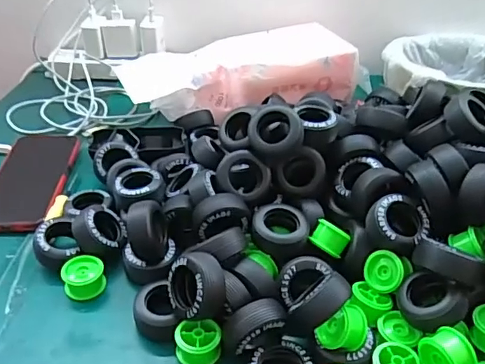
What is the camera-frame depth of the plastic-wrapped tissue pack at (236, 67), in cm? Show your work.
Edges: (127, 95), (358, 54)
Physical span parallel to the image plane ≈ 33.1 cm
Span in the image = √((358 - 127)² + (95 - 54)²) = 235 px
Focal length ≈ 500 px
Depth = focal length × physical span / span in the image = 500 × 33.1 / 235 = 70.4 cm
